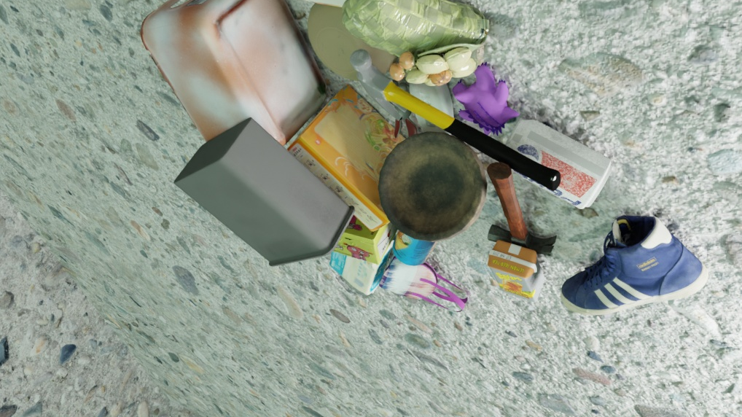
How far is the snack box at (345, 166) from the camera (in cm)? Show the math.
Edges: (299, 134), (388, 223)
Real size ≈ 20.5 cm
Apparent size = √((388 - 299)² + (223 - 134)²) = 126 px
Focal length ≈ 670 px
Depth = focal length · real size / apparent size = 670 · 20.5 / 126 = 109.0 cm
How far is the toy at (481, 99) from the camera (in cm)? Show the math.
Edges: (455, 84), (501, 132)
Real size ≈ 9.2 cm
Apparent size = √((501 - 455)² + (132 - 84)²) = 66 px
Depth = focal length · real size / apparent size = 670 · 9.2 / 66 = 93.4 cm
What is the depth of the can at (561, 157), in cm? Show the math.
Edges: (508, 136), (603, 187)
Real size ≈ 14.7 cm
Apparent size = √((603 - 508)² + (187 - 136)²) = 108 px
Depth = focal length · real size / apparent size = 670 · 14.7 / 108 = 91.2 cm
